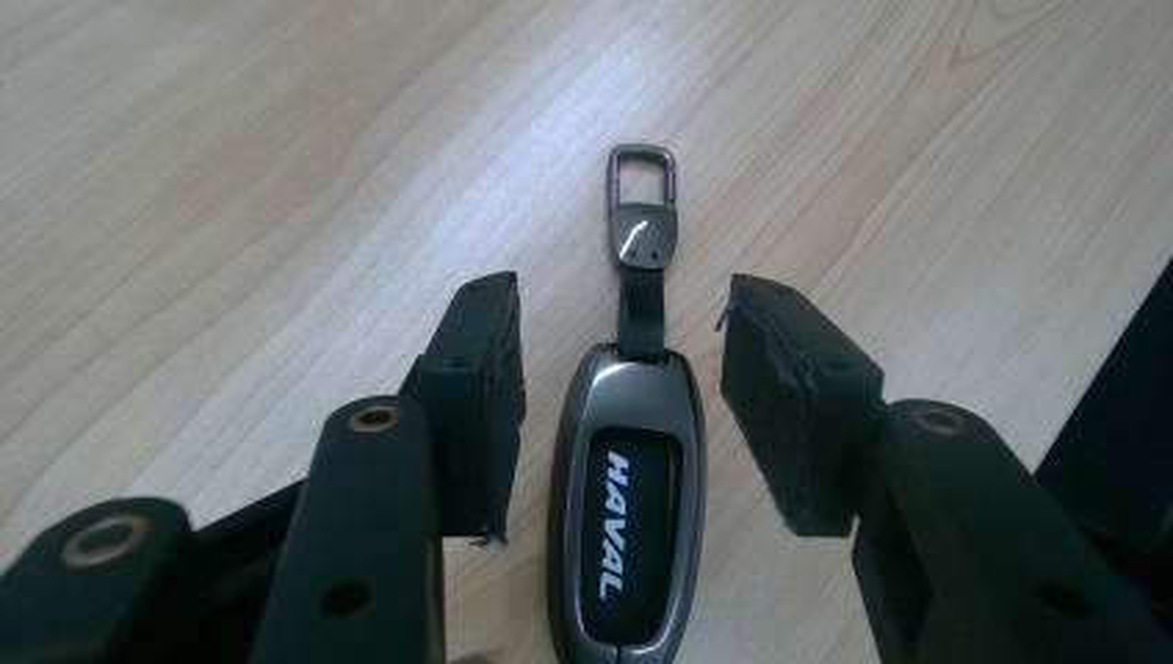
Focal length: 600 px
object width the key clip seen at (x=645, y=231) (cm)	2.0
the dark grey metal key fob seen at (x=629, y=457) depth estimate (cm)	16.4
